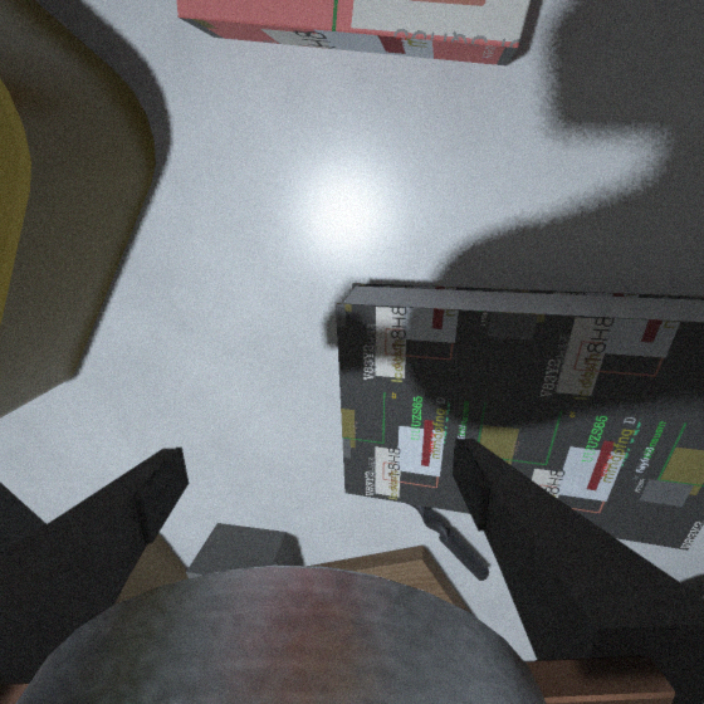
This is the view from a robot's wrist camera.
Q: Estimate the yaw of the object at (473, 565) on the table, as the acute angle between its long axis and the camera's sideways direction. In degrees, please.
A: 48 degrees
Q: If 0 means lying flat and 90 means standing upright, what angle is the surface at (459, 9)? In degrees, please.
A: 0 degrees
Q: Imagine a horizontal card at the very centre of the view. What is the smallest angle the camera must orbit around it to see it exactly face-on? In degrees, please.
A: 30 degrees
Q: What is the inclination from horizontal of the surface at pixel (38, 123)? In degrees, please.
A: 90 degrees
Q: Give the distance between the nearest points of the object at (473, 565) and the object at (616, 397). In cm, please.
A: 1.0 cm
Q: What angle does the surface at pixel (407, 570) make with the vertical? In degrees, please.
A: 89 degrees
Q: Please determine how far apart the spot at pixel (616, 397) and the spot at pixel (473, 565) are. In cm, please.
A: 17.1 cm
